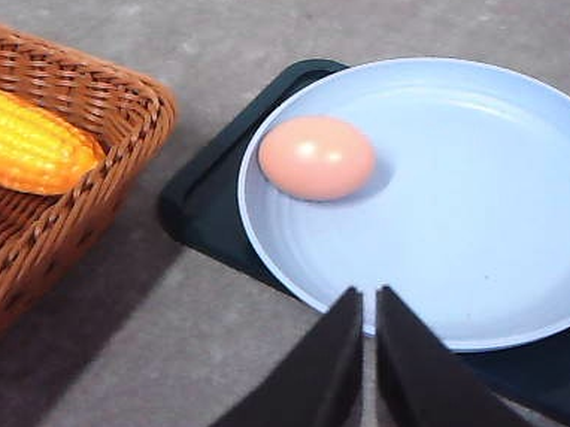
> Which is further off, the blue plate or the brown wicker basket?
the blue plate
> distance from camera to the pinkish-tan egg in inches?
around 12.9in
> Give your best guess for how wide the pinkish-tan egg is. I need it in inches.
around 2.3in
